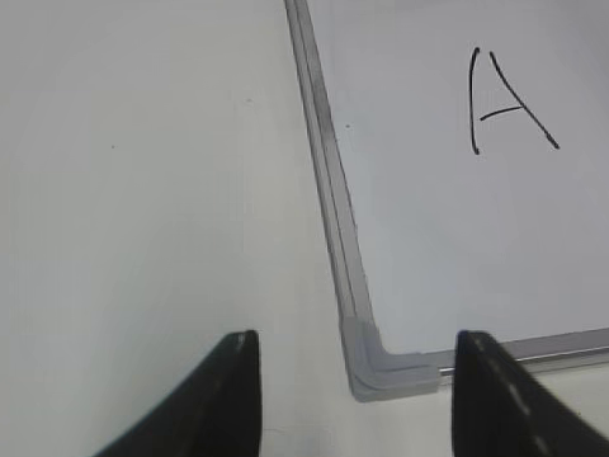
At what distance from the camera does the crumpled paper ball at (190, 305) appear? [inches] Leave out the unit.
no crumpled paper ball in this image
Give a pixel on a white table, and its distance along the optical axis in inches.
(108, 182), 18.1 in
